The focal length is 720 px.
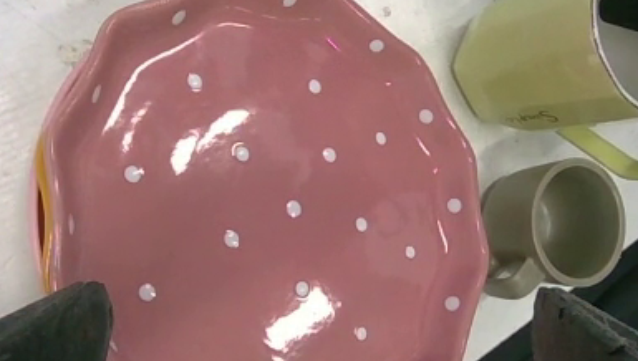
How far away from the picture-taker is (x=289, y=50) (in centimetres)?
30.8

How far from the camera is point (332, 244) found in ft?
0.99

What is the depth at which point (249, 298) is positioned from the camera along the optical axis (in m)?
0.28

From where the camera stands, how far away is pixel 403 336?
1.016 ft

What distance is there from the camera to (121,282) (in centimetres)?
25.1

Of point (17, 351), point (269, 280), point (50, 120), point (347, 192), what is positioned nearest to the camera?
point (17, 351)

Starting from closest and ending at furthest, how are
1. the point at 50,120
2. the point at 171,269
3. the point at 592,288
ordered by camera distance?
the point at 50,120, the point at 171,269, the point at 592,288

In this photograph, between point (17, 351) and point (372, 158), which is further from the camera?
point (372, 158)

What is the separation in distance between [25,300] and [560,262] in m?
0.26

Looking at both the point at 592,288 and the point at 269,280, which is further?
the point at 592,288

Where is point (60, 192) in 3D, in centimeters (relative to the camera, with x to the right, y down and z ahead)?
(-8.4, 0.4, 23.6)

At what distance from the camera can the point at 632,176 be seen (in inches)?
14.53

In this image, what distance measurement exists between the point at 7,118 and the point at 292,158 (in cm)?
11.6

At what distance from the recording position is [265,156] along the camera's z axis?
11.55 inches

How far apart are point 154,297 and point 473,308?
0.14m

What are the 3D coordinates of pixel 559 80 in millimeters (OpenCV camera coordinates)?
(111, -46, 329)

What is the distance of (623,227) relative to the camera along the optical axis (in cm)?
37.6

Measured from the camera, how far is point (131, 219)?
25.8 cm

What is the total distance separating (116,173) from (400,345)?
139mm

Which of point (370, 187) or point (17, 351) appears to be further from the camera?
point (370, 187)

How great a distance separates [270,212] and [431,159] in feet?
0.29

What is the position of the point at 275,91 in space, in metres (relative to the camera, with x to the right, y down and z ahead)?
(-0.018, -0.036, 0.302)

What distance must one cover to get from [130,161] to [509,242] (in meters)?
0.20
